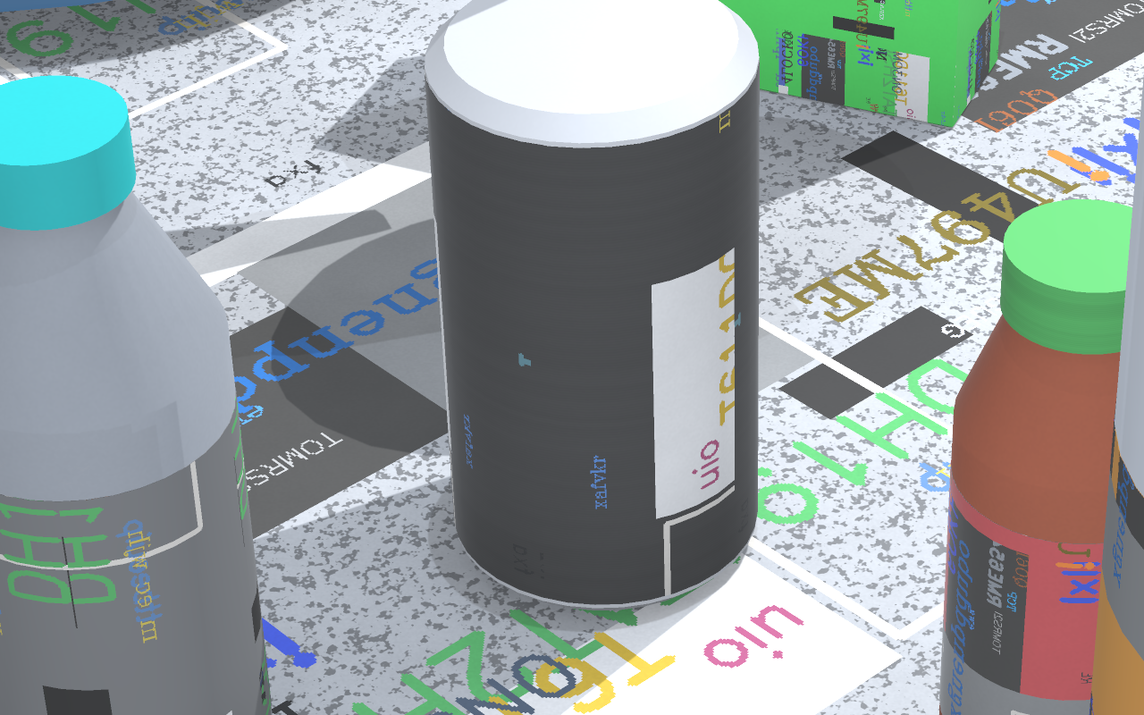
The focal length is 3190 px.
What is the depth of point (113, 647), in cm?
58.1
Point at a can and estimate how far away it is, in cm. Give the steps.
Position in the image: (598, 291)
Edges: (440, 305), (758, 305)
Apparent span = 758 - 440 = 318 px
Physical span ≈ 6.5 cm
Distance = focal length · physical span / apparent span = 3190 · 6.5 / 318 = 65.2 cm
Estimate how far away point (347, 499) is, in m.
0.708
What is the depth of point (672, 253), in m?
0.620
